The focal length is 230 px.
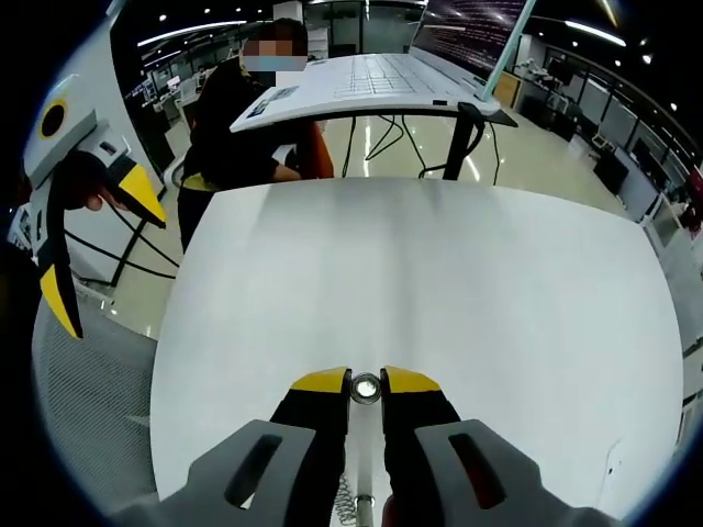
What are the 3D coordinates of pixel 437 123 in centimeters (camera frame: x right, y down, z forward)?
(87.6, -166.3, 218.1)

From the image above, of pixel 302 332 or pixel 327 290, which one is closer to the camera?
pixel 302 332

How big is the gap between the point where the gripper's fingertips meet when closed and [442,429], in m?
0.08

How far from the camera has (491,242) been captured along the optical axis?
0.836ft

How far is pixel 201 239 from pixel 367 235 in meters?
0.23

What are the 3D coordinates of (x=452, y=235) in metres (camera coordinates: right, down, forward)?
(0.108, -0.039, 0.259)

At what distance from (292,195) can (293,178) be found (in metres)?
0.46

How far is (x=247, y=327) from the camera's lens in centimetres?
20.1

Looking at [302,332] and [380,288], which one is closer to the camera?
[302,332]

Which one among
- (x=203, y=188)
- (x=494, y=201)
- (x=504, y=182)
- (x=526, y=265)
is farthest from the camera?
(x=504, y=182)

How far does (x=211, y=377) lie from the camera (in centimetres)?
17.2

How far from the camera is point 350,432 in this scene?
0.504ft

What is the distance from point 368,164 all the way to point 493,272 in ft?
5.49

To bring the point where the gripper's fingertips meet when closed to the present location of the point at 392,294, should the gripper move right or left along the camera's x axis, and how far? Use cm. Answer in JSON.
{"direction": "right", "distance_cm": 2.6}

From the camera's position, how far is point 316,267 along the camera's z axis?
237 mm

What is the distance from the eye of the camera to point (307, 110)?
0.546 feet

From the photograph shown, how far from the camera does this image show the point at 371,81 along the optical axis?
192 mm

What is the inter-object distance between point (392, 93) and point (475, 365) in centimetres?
25.8

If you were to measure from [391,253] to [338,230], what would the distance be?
67mm

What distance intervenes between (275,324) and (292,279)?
0.164 ft

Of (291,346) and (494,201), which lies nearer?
(291,346)

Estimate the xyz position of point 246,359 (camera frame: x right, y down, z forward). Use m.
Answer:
(-0.106, 0.084, 0.185)

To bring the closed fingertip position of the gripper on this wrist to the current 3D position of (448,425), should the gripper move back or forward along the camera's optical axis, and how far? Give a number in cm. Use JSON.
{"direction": "back", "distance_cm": 7.1}

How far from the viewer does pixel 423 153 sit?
1.78 meters

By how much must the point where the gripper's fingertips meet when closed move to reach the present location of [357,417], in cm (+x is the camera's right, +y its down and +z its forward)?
(-0.7, 5.9, 3.5)

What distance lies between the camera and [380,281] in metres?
0.23

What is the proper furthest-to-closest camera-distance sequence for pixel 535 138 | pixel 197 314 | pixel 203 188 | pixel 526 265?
pixel 535 138 → pixel 203 188 → pixel 526 265 → pixel 197 314
